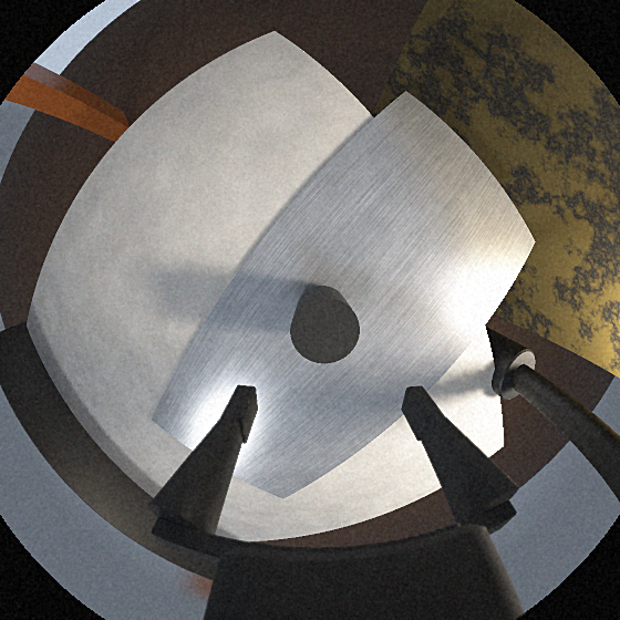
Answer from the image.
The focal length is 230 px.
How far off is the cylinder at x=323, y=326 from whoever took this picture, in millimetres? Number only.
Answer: 176
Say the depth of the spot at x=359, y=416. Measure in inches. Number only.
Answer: 10.9
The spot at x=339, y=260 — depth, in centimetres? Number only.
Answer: 23.1
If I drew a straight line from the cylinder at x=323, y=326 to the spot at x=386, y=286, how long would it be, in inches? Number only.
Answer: 4.0
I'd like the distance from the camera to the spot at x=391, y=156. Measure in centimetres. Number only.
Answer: 20.2
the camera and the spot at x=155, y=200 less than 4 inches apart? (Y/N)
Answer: N.
